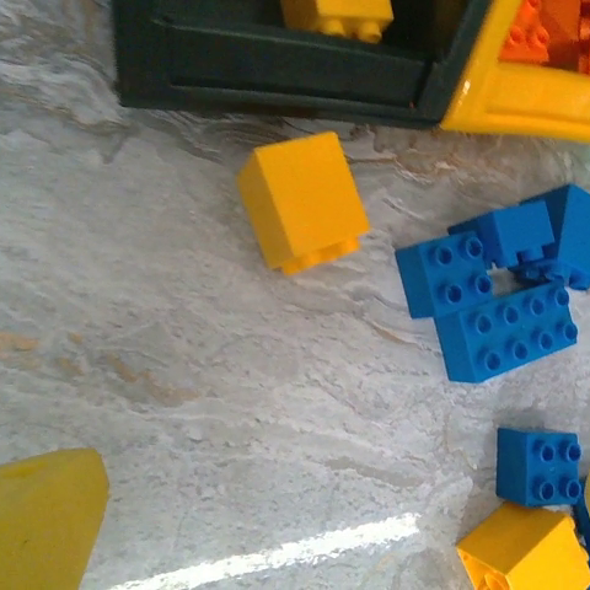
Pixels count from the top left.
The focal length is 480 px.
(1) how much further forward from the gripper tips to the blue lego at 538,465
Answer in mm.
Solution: 91
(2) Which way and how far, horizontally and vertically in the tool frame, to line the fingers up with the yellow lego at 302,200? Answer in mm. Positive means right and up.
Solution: -15, 30
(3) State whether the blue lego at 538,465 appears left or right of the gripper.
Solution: right
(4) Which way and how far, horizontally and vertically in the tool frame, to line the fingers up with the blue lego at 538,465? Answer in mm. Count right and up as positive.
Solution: 86, -87
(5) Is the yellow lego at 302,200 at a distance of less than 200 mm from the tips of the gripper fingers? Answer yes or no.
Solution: Yes.
